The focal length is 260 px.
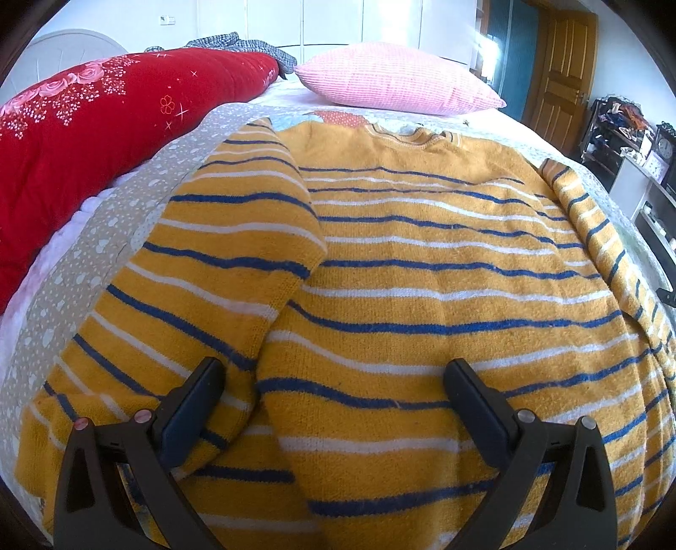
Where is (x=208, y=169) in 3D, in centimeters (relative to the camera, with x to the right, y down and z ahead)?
(-10.4, -9.0, 17.8)

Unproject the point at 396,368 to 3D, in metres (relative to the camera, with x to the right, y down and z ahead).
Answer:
(0.025, 0.037, 0.104)

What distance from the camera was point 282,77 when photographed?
95.0cm

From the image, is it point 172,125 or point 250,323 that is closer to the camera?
point 250,323

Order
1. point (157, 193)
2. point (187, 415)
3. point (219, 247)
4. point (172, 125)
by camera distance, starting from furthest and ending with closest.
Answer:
point (172, 125)
point (157, 193)
point (219, 247)
point (187, 415)

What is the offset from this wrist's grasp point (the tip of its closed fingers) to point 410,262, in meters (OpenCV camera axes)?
(0.042, -0.045, 0.014)

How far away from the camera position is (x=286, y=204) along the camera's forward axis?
14.6 centimetres

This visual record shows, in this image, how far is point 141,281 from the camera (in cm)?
12.7

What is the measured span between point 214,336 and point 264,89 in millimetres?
833

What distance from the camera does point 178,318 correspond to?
11.4 centimetres

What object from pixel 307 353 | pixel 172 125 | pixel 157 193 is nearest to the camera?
pixel 307 353

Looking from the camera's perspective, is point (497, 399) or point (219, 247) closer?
point (497, 399)

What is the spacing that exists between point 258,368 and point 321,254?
6.5 cm

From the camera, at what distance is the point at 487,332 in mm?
113

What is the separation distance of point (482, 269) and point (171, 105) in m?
0.44

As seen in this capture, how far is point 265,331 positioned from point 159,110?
373 millimetres

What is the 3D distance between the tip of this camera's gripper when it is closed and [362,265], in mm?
46

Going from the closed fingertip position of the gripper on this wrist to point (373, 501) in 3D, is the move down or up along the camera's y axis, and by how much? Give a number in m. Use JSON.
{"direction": "down", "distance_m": 0.040}

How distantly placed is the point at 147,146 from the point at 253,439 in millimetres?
397

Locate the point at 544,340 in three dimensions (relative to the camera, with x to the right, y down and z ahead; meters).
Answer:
(0.112, 0.033, 0.104)

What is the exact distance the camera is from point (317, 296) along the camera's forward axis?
0.422 ft

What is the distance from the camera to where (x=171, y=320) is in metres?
0.11

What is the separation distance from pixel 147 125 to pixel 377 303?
1.249 ft

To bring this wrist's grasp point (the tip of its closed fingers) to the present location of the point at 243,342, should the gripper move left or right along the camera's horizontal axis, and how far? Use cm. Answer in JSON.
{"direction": "left", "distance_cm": 3.8}

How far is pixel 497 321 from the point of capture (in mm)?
117

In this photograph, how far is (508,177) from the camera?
0.22m

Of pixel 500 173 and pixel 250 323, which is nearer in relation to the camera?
pixel 250 323
